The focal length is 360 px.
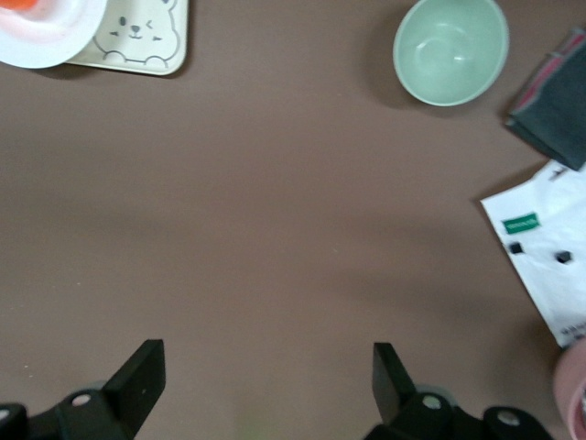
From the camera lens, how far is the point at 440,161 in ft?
1.551

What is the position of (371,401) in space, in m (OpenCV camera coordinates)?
(0.124, 0.295, 0.576)

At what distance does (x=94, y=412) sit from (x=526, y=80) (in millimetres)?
538

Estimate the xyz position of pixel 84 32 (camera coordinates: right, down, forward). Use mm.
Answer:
(-276, -247, 460)

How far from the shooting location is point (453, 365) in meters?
0.548

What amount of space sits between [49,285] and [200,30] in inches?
17.84

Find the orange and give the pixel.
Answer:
[18, 4]

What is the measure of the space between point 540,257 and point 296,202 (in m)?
0.349

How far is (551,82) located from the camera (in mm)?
419

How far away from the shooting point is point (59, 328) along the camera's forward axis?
583 millimetres

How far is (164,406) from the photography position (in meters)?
0.611

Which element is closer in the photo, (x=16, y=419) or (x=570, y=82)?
(x=16, y=419)

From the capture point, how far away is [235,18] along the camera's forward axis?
44.8 centimetres

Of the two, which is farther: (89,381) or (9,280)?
(89,381)

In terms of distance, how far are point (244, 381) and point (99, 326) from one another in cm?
25.5

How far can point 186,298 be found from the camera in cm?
55.3

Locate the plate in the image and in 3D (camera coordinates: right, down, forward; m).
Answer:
[50,41], at (-0.323, -0.238, 0.465)

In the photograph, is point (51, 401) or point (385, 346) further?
point (51, 401)

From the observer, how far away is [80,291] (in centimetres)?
56.1
